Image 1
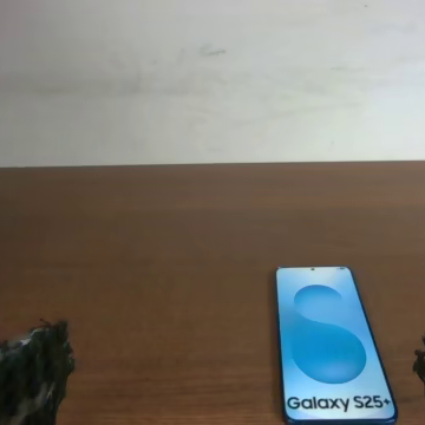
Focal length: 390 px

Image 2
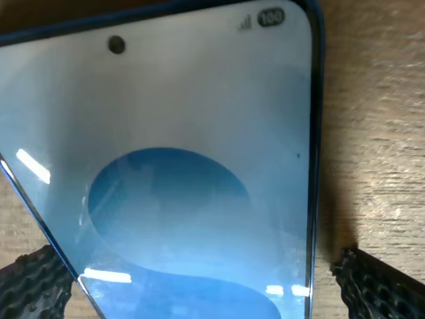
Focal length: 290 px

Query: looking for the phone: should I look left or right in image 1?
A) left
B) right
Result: B
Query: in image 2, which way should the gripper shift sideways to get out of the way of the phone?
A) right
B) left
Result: A
